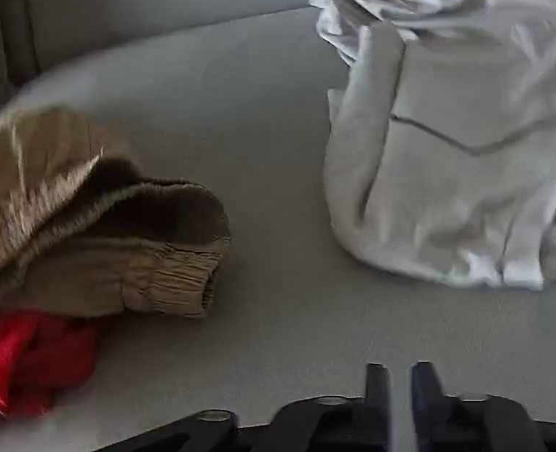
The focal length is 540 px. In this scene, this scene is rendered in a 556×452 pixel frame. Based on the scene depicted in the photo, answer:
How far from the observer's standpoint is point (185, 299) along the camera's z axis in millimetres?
264

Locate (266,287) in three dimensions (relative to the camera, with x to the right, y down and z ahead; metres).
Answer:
(-0.006, 0.031, 0.273)

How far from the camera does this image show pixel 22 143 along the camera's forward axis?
307mm

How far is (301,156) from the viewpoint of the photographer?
1.199 feet

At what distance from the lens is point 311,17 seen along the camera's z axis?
0.55 meters

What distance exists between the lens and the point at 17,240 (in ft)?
0.82

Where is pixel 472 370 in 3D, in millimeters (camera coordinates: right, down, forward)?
(76, 58, 198)

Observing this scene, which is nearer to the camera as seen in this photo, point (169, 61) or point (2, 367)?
point (2, 367)

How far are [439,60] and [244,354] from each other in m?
0.30

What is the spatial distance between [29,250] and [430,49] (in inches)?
13.96

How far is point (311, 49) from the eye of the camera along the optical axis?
0.49m

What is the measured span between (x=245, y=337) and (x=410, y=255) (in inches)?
3.41

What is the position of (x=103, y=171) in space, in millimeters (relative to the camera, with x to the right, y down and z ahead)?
(-91, -28, 270)

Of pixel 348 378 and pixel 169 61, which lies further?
pixel 169 61

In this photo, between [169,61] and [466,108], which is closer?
[466,108]

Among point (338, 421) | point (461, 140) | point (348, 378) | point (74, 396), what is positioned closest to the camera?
point (338, 421)

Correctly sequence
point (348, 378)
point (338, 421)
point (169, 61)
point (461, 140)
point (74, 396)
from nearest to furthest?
point (338, 421), point (348, 378), point (74, 396), point (461, 140), point (169, 61)

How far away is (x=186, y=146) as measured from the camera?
0.42 meters

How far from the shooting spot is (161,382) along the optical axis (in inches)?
9.50

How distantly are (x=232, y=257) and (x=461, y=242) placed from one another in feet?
0.41

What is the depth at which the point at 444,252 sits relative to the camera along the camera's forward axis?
9.62 inches

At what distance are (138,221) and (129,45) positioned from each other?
1.423ft

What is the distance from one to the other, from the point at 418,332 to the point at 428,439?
13.4 centimetres
